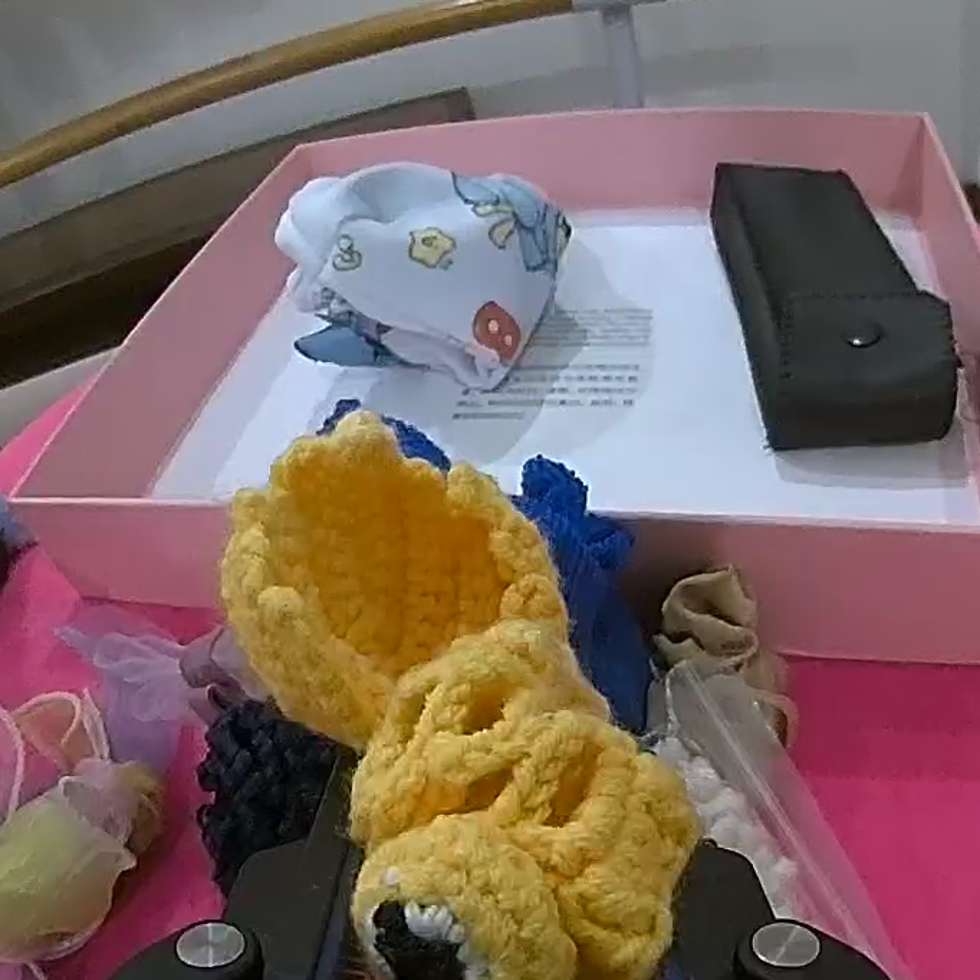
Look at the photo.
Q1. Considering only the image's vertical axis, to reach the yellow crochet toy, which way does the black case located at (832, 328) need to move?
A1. down

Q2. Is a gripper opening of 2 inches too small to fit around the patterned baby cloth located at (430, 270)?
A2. yes

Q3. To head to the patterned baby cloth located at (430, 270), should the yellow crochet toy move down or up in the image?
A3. up

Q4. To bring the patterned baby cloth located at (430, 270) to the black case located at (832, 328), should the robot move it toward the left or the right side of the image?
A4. right

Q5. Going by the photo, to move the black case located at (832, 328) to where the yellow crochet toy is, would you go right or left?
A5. left

